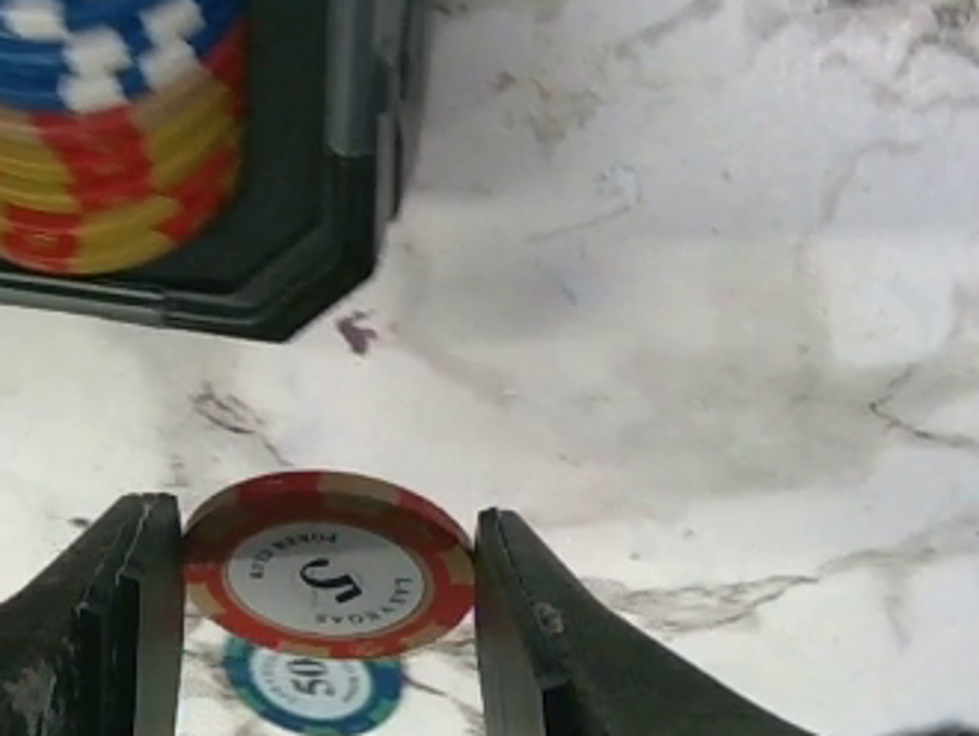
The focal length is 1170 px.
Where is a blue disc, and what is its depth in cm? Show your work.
Position in the image: (307, 695)
Endpoints: (229, 682), (399, 704)
Size in pixels = √((399 − 229)² + (704 − 682)²) = 171 px
Actual size ≈ 3.8 cm
Distance from the camera = focal length × actual size / size in pixels = 1170 × 3.8 / 171 = 26.0 cm
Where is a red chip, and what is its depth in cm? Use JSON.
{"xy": [312, 562], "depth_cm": 15.1}
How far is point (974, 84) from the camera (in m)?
0.166
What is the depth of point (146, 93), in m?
0.123
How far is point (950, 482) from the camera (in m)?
0.203
